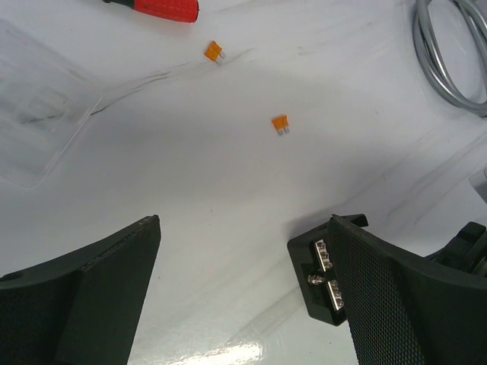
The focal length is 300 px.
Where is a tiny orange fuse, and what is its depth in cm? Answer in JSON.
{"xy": [214, 52], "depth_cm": 29.4}
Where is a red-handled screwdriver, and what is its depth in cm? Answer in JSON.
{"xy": [179, 11], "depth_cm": 26.5}
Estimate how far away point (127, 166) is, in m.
0.240
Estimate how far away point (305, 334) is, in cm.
29.5
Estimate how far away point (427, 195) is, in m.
0.435
